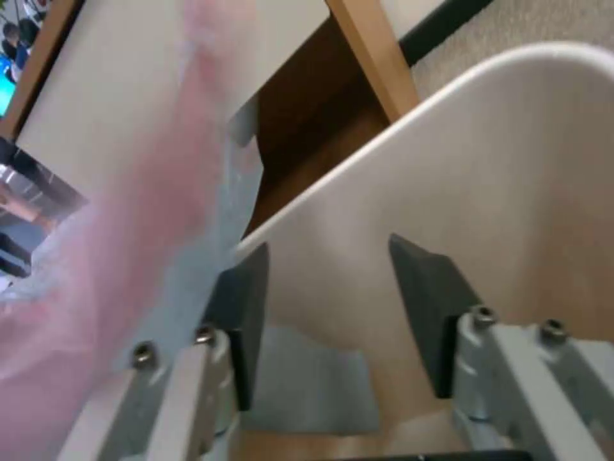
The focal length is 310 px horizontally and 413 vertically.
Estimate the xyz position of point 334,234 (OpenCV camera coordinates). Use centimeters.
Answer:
(1.7, 0.1, 21.3)

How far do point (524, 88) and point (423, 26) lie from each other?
56.4cm

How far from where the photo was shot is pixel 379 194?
0.626 ft

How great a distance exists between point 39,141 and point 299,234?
0.364 metres

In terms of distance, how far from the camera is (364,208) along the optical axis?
0.199 m

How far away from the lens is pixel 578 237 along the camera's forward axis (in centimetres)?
16.0

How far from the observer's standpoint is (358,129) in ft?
1.857

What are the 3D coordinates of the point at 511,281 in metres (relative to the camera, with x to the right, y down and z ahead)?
(0.138, 0.025, 0.212)

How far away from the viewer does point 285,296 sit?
247mm

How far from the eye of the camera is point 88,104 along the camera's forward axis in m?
0.343

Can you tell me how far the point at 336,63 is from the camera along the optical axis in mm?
643

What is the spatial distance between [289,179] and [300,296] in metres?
0.417

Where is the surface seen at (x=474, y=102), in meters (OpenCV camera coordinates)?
(0.080, -0.047, 0.150)

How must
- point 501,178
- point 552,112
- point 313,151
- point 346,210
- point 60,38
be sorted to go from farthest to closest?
point 313,151 > point 60,38 > point 346,210 > point 501,178 > point 552,112

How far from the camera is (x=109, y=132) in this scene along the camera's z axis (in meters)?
0.364

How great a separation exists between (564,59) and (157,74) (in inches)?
13.15

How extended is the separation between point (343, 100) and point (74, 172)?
46.6 centimetres

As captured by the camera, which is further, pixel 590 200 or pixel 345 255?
pixel 345 255

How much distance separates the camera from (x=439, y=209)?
0.190 meters

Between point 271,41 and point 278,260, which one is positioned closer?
point 278,260

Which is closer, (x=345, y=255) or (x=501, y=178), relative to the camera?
(x=501, y=178)

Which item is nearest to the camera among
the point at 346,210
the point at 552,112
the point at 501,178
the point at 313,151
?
the point at 552,112

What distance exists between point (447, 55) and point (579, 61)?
562 millimetres
